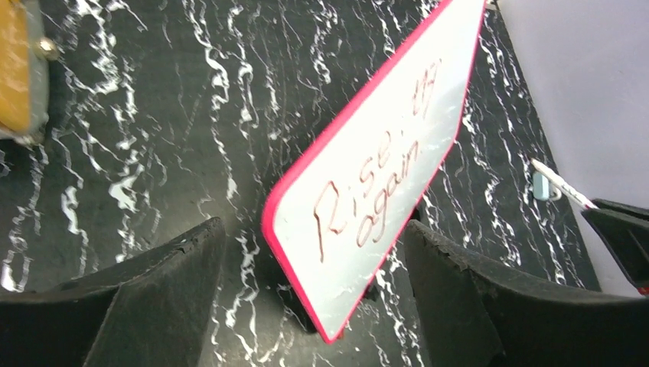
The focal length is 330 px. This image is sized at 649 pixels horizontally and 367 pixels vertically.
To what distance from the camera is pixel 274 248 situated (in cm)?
21.5

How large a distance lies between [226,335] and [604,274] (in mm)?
783

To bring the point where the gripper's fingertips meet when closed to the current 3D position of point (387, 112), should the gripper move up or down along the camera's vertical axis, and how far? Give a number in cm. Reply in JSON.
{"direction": "up", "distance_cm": 8.0}

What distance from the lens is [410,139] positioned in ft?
1.206

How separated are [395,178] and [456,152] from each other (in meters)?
0.304

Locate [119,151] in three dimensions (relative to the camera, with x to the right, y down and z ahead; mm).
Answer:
(-239, -42, 393)

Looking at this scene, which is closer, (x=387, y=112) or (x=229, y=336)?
(x=387, y=112)

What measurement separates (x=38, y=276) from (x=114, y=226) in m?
0.082

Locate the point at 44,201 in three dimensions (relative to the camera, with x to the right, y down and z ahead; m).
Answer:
(-0.295, 0.016, 0.352)

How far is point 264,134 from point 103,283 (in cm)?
40.9

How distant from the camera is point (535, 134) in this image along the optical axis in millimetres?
733

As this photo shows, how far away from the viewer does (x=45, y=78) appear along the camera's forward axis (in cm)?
35.4

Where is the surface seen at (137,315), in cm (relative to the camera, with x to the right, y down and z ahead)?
(-4.4, 3.1, 7.9)

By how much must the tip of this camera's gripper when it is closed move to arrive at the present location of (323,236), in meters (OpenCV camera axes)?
(0.006, 0.022, 0.118)

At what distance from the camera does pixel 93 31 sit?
16.40 inches

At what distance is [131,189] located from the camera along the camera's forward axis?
0.389 metres

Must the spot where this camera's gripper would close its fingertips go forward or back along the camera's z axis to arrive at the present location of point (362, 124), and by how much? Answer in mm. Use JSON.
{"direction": "forward", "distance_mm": 99}

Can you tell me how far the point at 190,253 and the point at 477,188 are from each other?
612 millimetres

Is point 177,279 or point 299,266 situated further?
point 299,266

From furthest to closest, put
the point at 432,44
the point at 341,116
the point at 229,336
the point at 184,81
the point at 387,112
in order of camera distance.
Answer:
the point at 184,81 > the point at 229,336 > the point at 432,44 > the point at 387,112 > the point at 341,116

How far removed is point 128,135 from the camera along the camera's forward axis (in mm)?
403

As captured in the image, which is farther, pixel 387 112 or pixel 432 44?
pixel 432 44

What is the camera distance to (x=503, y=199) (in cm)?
63.8

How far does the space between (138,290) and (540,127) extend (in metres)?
0.884

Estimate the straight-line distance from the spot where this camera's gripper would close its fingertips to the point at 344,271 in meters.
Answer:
0.209

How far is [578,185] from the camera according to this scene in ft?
2.390

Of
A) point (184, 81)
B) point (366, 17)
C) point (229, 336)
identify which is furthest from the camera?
point (366, 17)
